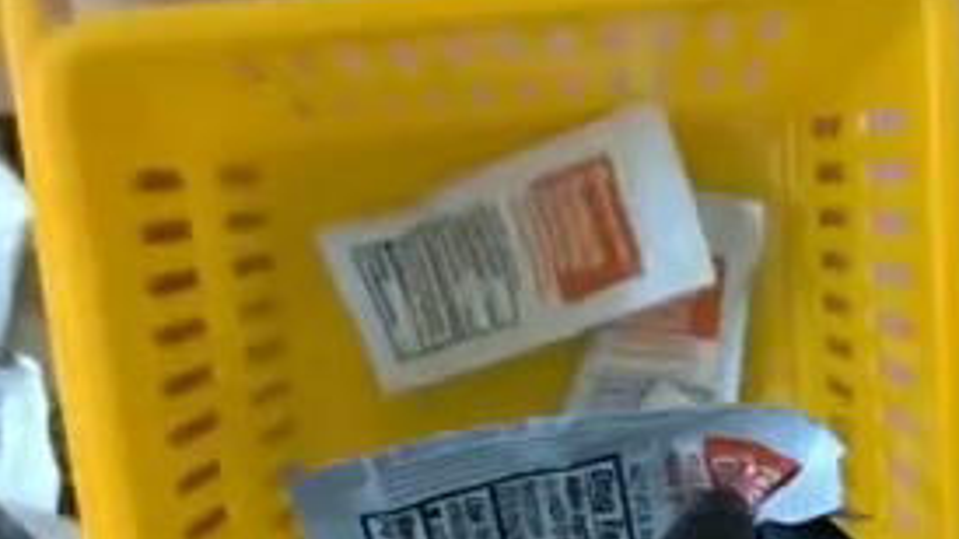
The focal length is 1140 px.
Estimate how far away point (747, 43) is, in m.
0.156
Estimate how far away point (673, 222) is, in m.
0.184
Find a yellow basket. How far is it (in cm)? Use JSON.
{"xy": [257, 120], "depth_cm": 17.0}
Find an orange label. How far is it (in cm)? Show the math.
Location: (582, 225)
Opposite edges: (560, 168), (599, 288)
Apparent size = sqrt((599 - 560)^2 + (288 - 168)^2) = 126 px
True size: about 2.1 cm
Distance from the camera = focal length * true size / apparent size = 1140 * 2.1 / 126 = 19.0 cm
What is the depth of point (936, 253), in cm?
14.0
